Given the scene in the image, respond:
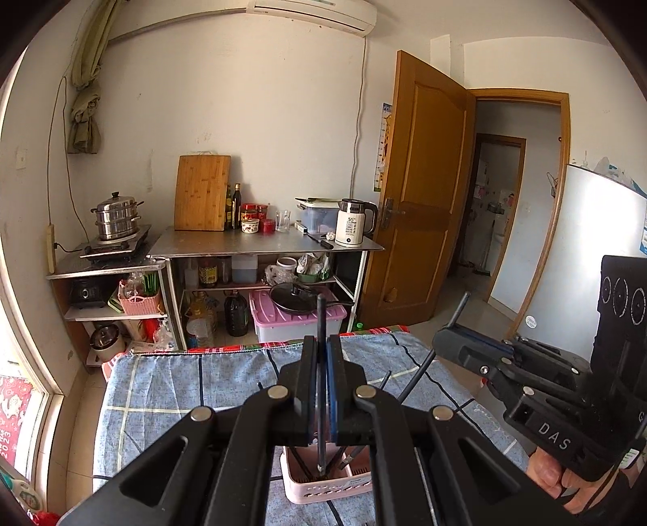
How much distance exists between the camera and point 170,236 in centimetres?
114.3

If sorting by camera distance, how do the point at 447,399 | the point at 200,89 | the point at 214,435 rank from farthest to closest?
the point at 200,89, the point at 447,399, the point at 214,435

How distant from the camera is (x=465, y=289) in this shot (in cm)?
280.2

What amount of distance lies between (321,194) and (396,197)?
1.604ft

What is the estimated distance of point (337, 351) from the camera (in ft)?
0.34

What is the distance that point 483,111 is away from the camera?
2.07m

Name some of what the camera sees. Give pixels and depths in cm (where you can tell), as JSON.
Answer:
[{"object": "wooden door", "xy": [425, 190], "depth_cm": 142.4}, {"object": "blue checked tablecloth", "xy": [182, 384], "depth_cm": 41.2}, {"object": "pink utensil caddy", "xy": [324, 486], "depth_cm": 22.4}, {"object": "kettle", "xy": [352, 223], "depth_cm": 122.8}, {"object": "steamer pot", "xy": [115, 217], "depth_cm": 86.2}, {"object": "black chopstick", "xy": [320, 324]}]

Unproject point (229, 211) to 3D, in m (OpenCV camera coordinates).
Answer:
(-0.530, -0.389, 1.354)

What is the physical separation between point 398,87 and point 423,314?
5.635ft

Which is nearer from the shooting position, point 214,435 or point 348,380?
point 214,435

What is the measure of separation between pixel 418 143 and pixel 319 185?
69.0cm

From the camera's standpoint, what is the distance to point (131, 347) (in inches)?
45.17

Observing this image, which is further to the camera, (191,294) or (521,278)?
(521,278)

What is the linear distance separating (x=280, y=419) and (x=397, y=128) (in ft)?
4.89

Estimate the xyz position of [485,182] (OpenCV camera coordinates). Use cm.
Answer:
(243.6, -140.3, 286.1)

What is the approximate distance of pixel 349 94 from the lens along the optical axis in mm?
1314

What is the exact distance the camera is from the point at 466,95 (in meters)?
1.19

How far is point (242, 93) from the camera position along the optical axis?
43.68 inches
